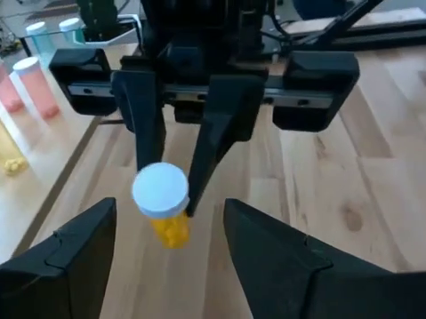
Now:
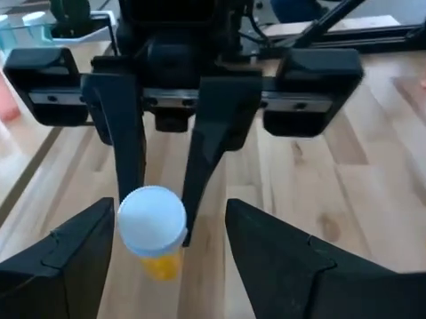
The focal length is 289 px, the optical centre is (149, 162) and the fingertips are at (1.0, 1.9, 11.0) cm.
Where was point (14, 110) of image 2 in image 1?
[54, 108]
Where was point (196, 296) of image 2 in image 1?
[223, 277]
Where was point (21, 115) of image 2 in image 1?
[60, 112]
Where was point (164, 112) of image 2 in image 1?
[182, 105]
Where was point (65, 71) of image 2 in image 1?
[99, 68]
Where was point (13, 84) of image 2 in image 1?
[56, 79]
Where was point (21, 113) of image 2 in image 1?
[60, 110]
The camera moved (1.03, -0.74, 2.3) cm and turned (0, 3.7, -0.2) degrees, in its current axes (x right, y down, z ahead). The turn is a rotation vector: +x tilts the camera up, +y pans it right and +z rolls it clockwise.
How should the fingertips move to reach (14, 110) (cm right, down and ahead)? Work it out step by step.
Same point in image 1: (54, 108)
Lens distortion: small
With the camera's turn undone = (54, 108) rotated by (0, -3.7, 0.2) degrees = (33, 106)
Shift in x = 33 - 14 = 19 px
Pixels from centre = 33 - 149 = -116 px
Depth = (focal length * move right - pixels from centre * move ahead) / shift = (289 * 1.03 - (-116) * 2.3) / 19 = (297.67 - (-266.8)) / 19 = 564.47 / 19 = 29.7 cm
Right of the camera = (x - centre x) * depth / focal length = (14 - 149) * 29.7 / 289 = -13.9 cm
Down from the camera = (y - centre y) * depth / focal length = (110 - 162) * 29.7 / 289 = -5.3 cm
Offset = (right, down, depth) - fingertips = (-13.9, -5.3, 29.7) - (1.0, 1.9, 11.0) = (-14.9, -7.2, 18.7) cm
Would closing now pinch that exact spot? no
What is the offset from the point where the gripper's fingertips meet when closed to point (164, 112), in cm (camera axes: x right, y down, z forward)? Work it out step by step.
Same point in image 1: (182, 105)
Lens distortion: too large to triangulate
Depth by eye ~ 18.2 cm
Right of the camera = (x - centre x) * depth / focal length = (164 - 149) * 18.2 / 289 = 0.9 cm
Down from the camera = (y - centre y) * depth / focal length = (112 - 162) * 18.2 / 289 = -3.1 cm
Offset = (right, down, depth) - fingertips = (0.9, -3.1, 18.2) - (1.0, 1.9, 11.0) = (-0.1, -5.0, 7.2) cm
Would closing now pinch that exact spot? no
